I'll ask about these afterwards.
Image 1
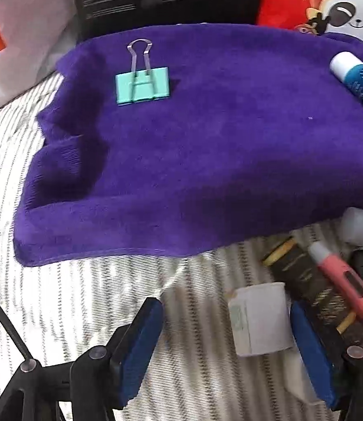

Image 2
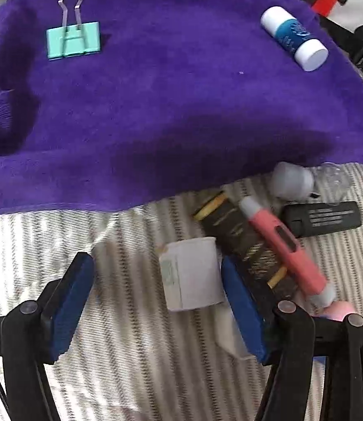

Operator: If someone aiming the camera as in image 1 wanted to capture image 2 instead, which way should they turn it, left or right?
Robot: right
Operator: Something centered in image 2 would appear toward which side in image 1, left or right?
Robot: right
